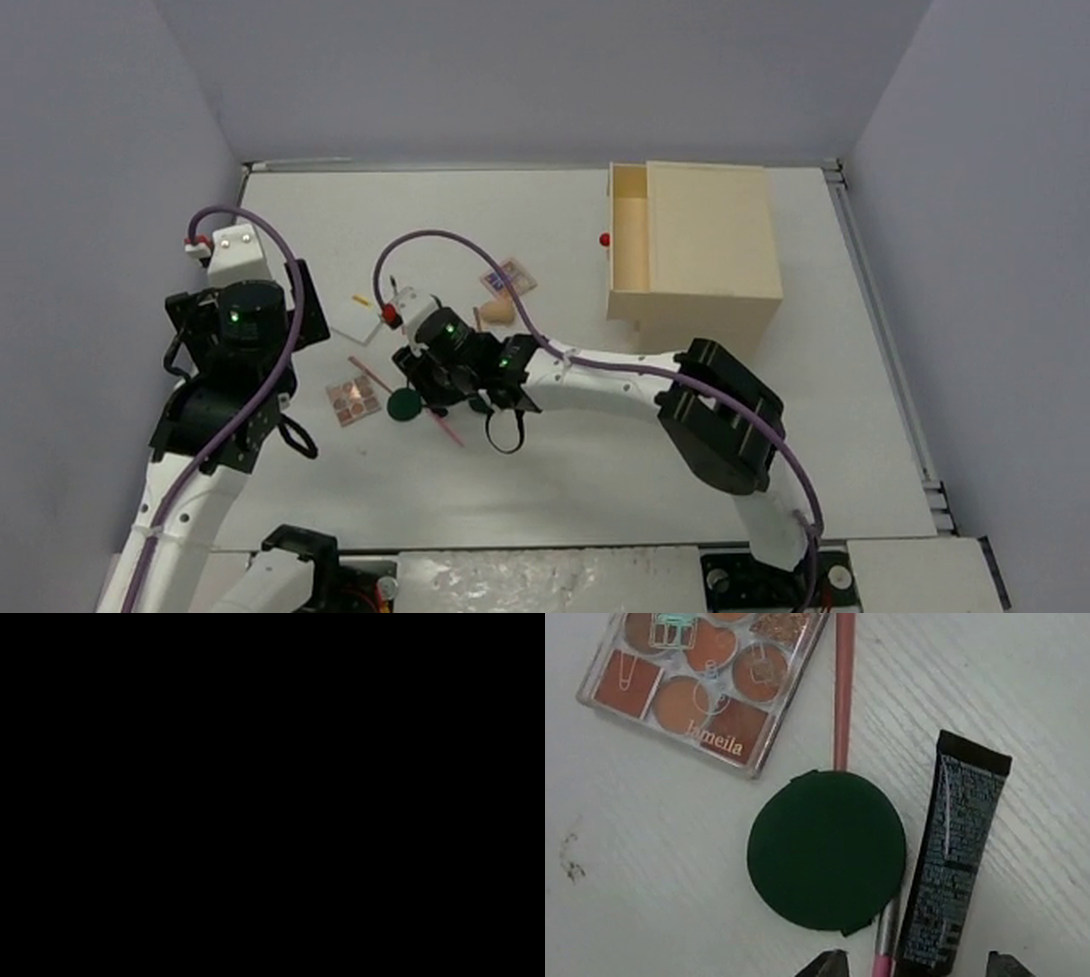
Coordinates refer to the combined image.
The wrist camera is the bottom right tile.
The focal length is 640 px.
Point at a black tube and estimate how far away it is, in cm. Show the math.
Position in the image: (944, 864)
Endpoints: (911, 887), (972, 899)
Apparent size = sqrt((972 - 911)**2 + (899 - 887)**2) = 62 px
True size ~ 1.9 cm
Distance = focal length * true size / apparent size = 640 * 1.9 / 62 = 19.6 cm
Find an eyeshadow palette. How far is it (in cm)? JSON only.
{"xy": [706, 641], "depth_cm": 21.1}
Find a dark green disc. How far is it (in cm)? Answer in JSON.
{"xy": [827, 849], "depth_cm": 20.7}
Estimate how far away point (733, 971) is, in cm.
21.4
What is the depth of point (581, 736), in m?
0.219
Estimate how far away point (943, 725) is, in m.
0.210
